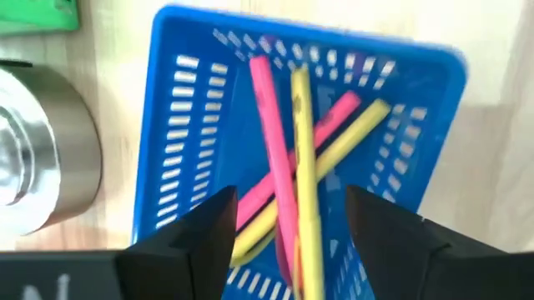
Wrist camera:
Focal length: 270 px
For the jaws to reach the yellow marker at column 301, row 94, they need to travel five millimetres to the right, thirty-seven millimetres up and thirty-four millimetres forward.
To aim directly at the pink marker at column 260, row 66, the end effector must shift, in its own camera frame, up.
Along the tool axis, the pink marker at column 260, row 66 sits beyond the tool tip by thirty-five millimetres.
The estimated depth of the blue slotted plastic tray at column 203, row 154 from the camera is one hundred fifty-nine millimetres.
The side-to-side move that centers the gripper on the pink marker at column 260, row 66 is fourteen millimetres to the left.
Relative to the jaws, the side-to-side position of the blue slotted plastic tray is forty-nine millimetres to the left.
